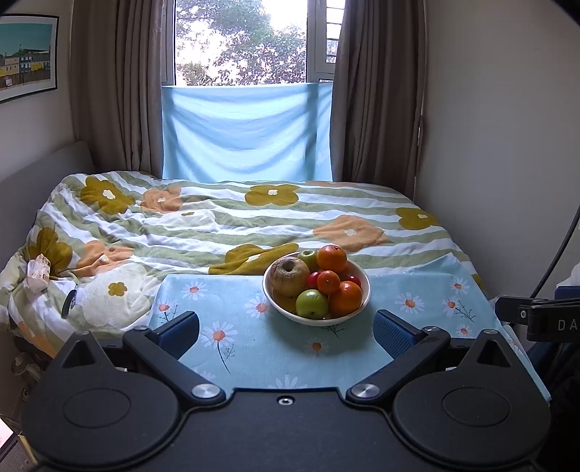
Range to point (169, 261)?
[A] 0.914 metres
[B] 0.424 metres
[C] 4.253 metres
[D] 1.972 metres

[A] 0.914 metres

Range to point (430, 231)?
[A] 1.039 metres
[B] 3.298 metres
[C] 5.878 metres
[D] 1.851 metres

[A] 1.039 metres

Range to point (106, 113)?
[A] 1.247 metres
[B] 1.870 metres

[A] 1.247 metres

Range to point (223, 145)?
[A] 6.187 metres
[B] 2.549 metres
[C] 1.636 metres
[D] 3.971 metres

[C] 1.636 metres

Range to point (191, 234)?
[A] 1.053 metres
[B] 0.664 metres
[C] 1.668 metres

[A] 1.053 metres

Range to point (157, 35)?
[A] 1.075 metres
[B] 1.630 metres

[A] 1.075 metres

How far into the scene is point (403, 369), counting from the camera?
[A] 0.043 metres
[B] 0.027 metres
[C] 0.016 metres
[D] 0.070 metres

[D] 0.070 metres

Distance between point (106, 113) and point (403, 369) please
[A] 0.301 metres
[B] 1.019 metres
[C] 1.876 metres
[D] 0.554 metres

[C] 1.876 metres

